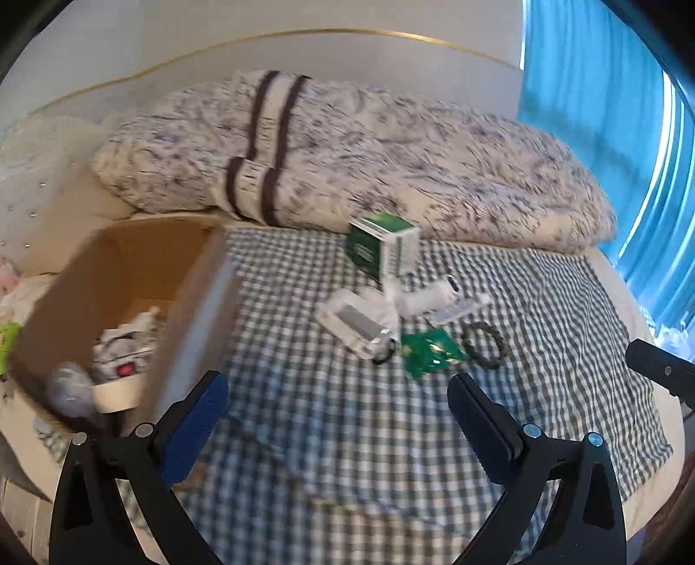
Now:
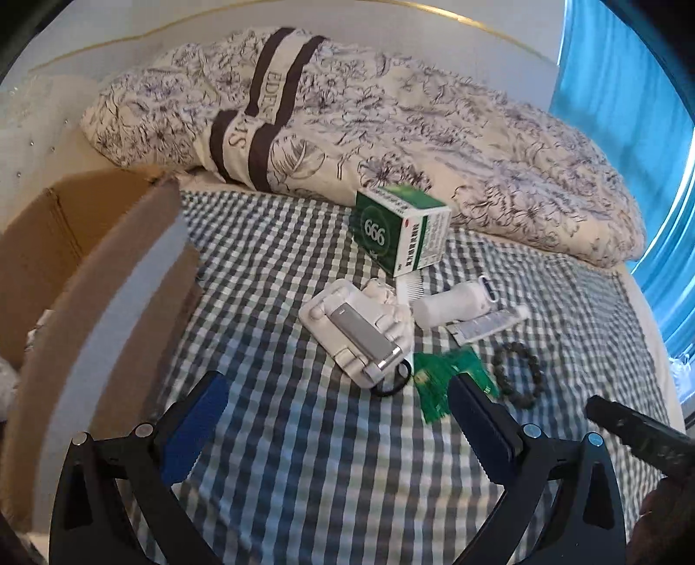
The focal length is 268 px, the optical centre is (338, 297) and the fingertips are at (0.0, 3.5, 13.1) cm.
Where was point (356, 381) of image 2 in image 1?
[360, 355]
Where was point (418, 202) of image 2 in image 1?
[393, 226]
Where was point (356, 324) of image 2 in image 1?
[357, 318]
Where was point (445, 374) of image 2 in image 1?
[423, 347]
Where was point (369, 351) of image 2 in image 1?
[368, 335]
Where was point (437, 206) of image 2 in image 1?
[408, 227]
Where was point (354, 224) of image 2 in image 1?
[348, 247]
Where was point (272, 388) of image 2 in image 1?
[301, 366]
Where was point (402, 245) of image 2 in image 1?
[383, 260]
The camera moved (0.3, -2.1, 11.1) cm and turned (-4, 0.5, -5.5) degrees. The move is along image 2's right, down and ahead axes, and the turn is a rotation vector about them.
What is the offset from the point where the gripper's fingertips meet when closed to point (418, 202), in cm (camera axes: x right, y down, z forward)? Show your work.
Same point in image 1: (393, 226)
Lens distortion: too large to triangulate
Depth ≈ 28.3 cm
Right of the camera ≈ 9.1 cm
Down from the camera ≈ -10.8 cm
Offset = (right, down, depth) - fingertips = (9.1, -10.8, 28.3) - (0.0, 3.5, 13.1) = (9.1, -14.3, 15.2) cm
Between the fingers? no
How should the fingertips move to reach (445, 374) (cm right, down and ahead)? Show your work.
Same point in image 1: (423, 347)
Lens distortion: too large to triangulate
Depth ≈ 22.1 cm
Right of the camera ≈ 9.6 cm
Down from the camera ≈ 7.0 cm
Offset = (right, down, depth) - fingertips = (9.6, 7.0, 22.1) - (0.0, 3.5, 13.1) = (9.6, 3.5, 9.0) cm
Between the fingers? no
